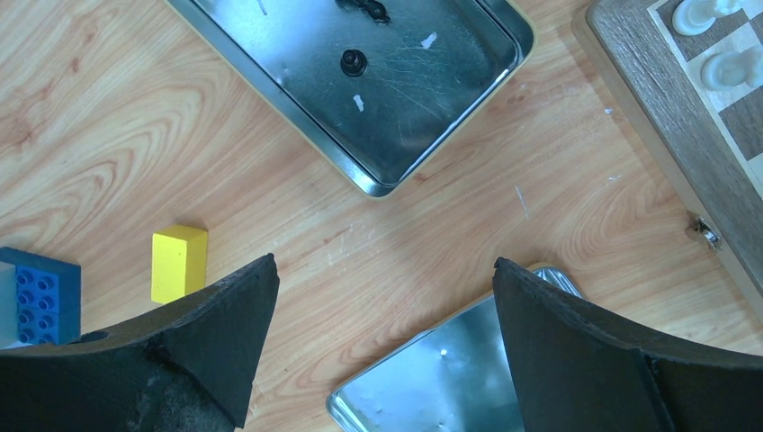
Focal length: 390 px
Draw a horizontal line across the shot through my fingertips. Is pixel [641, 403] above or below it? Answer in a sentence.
Pixel [641, 403] appears below the fingertips in the shot.
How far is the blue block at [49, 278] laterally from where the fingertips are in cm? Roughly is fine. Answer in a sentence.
It's 24 cm to the left.
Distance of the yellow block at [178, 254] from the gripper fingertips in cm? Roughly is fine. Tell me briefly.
Estimated at 17 cm.
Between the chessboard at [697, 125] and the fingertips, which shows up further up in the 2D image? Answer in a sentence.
The chessboard at [697, 125] is further up in the 2D image.
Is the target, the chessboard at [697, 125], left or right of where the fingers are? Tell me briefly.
My answer: right.
